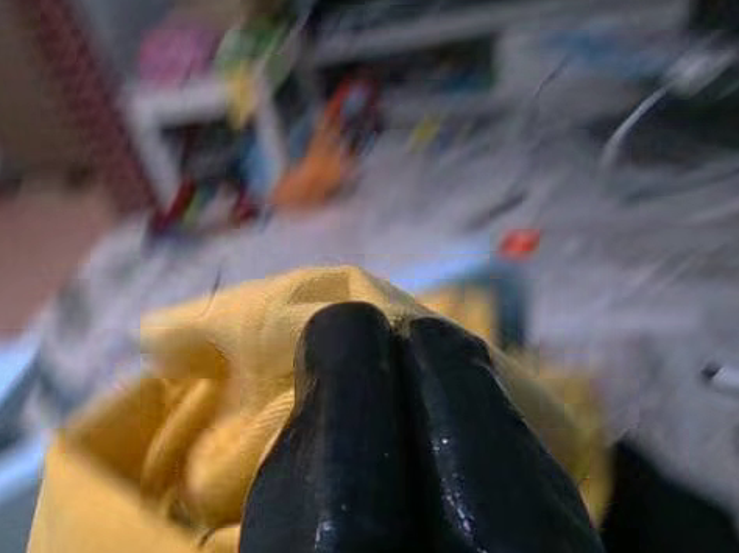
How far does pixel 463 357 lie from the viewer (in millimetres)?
77

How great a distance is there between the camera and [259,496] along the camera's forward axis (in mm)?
64

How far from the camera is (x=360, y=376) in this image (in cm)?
7.1

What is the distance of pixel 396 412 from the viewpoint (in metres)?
0.068

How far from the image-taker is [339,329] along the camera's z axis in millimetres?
82

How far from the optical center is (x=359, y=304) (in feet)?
0.302

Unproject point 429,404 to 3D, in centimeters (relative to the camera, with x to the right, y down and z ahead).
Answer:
(0.6, 1.4, 6.9)

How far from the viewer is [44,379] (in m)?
1.002

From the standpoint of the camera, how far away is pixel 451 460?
6.1 cm

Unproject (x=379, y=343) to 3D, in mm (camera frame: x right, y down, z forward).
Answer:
(1, 8, 80)

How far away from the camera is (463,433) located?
0.063 metres
